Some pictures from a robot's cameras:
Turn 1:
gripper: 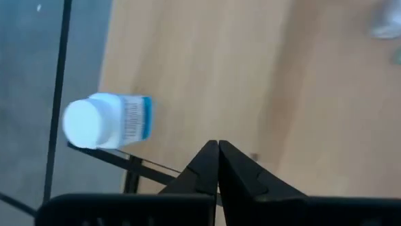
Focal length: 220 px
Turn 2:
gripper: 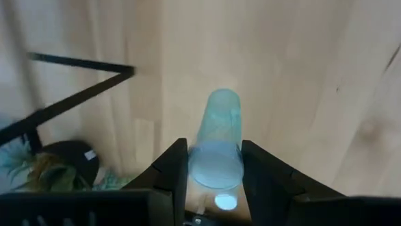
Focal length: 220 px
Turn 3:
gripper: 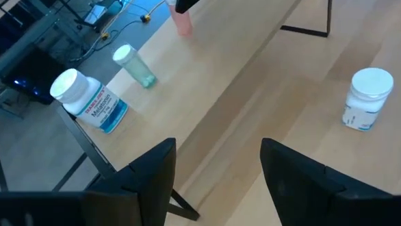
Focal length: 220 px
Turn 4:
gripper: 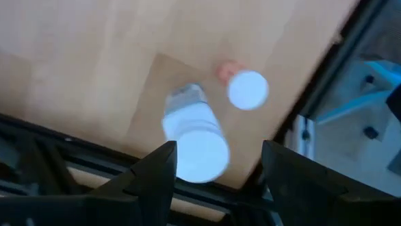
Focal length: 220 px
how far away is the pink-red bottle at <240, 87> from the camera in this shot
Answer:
146 millimeters
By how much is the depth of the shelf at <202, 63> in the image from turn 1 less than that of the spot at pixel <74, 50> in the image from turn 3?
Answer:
2732 millimeters
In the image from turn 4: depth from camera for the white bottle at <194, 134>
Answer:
132 millimeters
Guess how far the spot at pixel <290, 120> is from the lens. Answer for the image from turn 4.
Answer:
227 millimeters
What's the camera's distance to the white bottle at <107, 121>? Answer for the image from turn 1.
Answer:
177 millimeters
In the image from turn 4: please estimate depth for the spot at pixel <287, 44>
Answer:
198 millimeters
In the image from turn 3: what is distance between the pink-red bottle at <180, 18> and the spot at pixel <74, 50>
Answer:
3223 millimeters
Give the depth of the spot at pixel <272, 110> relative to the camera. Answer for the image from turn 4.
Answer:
222 millimeters
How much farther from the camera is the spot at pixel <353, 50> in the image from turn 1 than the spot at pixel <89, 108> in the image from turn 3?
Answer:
49 millimeters
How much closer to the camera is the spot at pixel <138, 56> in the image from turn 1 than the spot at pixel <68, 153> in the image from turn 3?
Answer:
1675 millimeters
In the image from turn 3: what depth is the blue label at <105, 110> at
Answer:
279 millimeters
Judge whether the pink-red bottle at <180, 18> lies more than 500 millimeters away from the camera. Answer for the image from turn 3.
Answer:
No
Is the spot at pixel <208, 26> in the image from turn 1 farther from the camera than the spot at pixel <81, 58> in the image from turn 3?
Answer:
No
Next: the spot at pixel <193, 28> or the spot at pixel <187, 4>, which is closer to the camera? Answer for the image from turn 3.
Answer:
The spot at pixel <187, 4>
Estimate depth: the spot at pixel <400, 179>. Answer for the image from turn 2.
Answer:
265 millimeters
